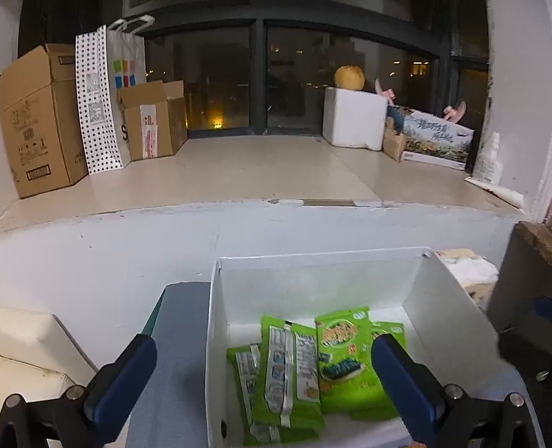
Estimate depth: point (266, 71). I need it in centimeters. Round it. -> About 76 cm.
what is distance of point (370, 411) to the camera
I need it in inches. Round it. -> About 9 in.
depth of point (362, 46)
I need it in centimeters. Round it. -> About 75 cm.
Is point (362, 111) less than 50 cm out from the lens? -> Nope.
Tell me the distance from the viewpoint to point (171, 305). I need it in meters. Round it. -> About 0.38 m.
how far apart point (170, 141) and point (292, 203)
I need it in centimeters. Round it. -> About 42 cm.
